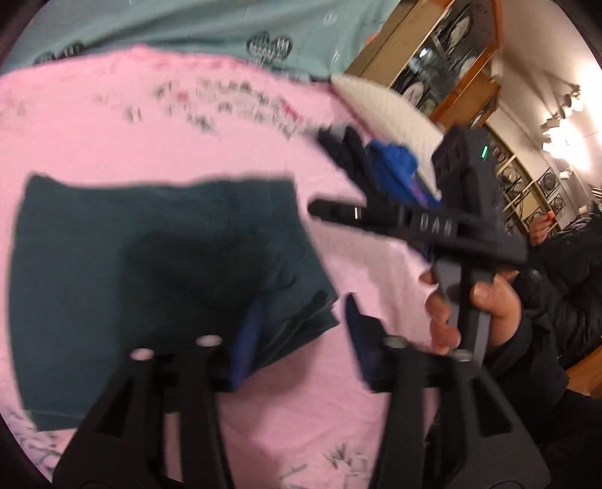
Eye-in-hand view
Where in the image do you see the pink bedsheet, and how far from the camera (in centimetres)?
column 113, row 143, 18.0 cm

Find the depth of the dark green pants at column 151, row 271.
Around 12.5 cm

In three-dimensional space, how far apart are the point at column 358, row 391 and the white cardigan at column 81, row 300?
No white cardigan in this image

